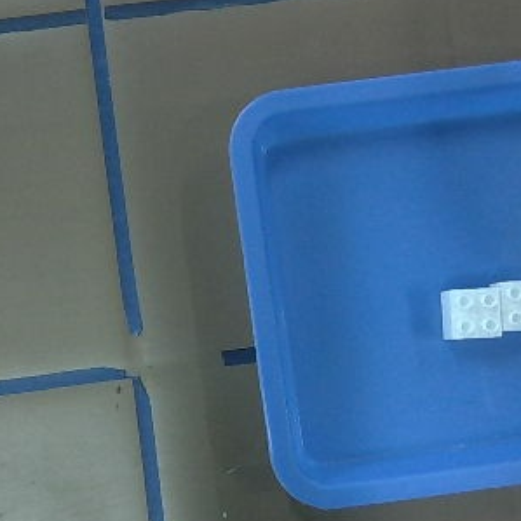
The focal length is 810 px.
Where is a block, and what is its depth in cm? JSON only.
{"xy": [473, 311], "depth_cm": 51.8}
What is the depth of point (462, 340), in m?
0.54
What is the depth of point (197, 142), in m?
0.54
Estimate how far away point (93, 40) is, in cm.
54.1
